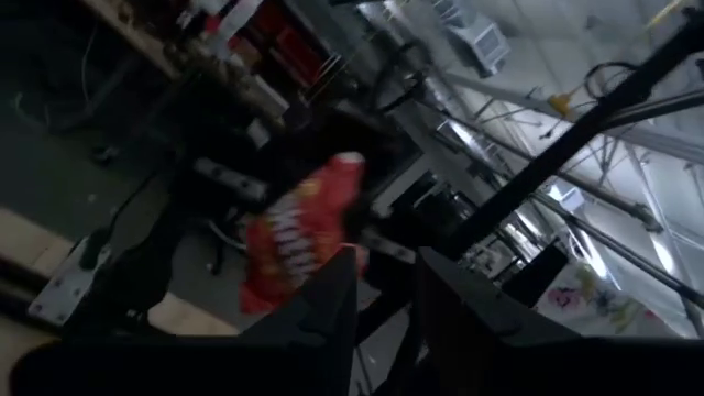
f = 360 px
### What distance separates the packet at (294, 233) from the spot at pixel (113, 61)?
3.1 m

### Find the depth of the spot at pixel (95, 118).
2.6 m

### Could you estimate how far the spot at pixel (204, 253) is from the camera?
2.6 m

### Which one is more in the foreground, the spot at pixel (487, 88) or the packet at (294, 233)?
the packet at (294, 233)

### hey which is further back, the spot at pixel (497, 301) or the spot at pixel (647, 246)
the spot at pixel (647, 246)

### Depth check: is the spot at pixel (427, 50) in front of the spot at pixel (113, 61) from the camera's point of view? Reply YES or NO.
NO

